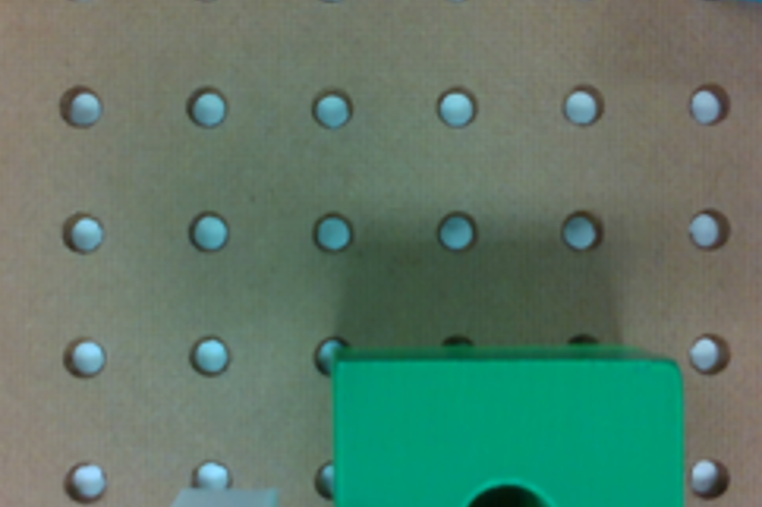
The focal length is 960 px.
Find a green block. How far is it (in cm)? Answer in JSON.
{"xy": [511, 480], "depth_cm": 16.3}
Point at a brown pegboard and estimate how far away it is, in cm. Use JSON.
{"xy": [143, 42], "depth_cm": 19.0}
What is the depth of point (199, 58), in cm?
19.0
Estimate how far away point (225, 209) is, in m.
0.19
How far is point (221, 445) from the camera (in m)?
0.19
